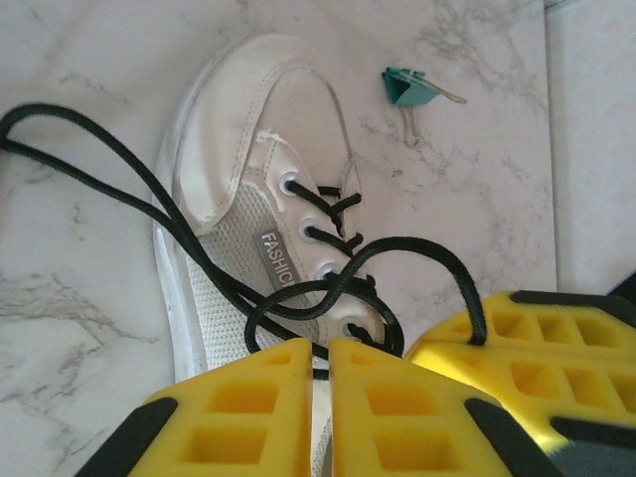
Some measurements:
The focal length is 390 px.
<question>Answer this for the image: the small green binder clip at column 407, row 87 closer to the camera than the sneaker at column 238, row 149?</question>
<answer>no</answer>
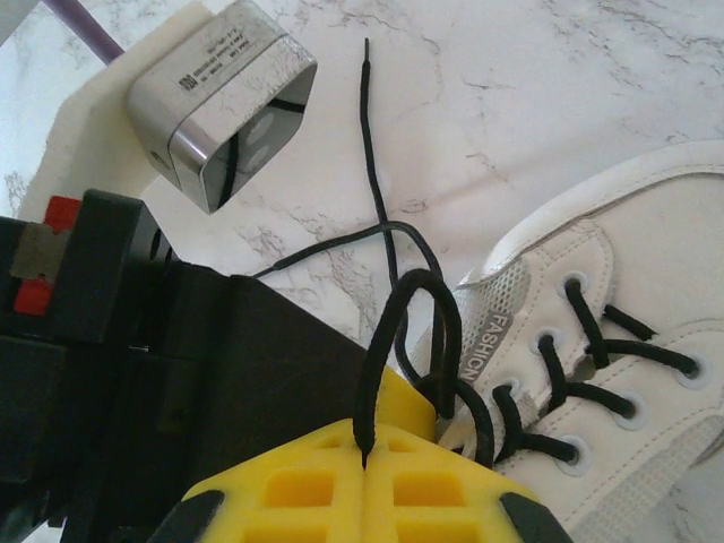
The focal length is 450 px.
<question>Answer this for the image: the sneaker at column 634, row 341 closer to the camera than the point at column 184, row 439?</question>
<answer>no</answer>
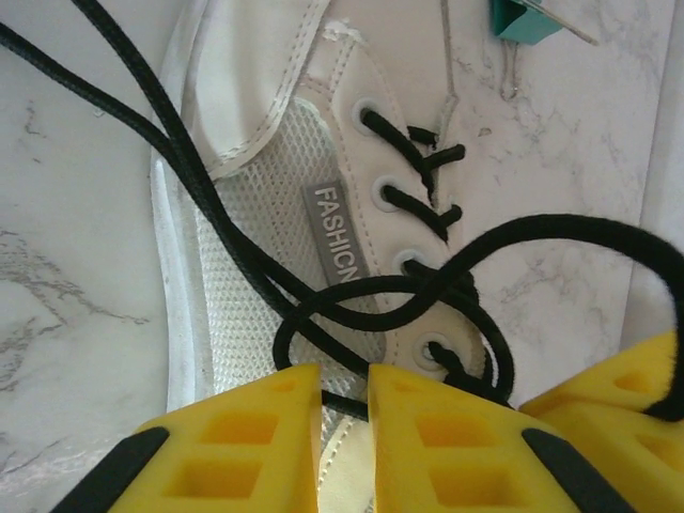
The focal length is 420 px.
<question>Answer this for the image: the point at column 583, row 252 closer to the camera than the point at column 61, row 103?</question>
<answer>no</answer>
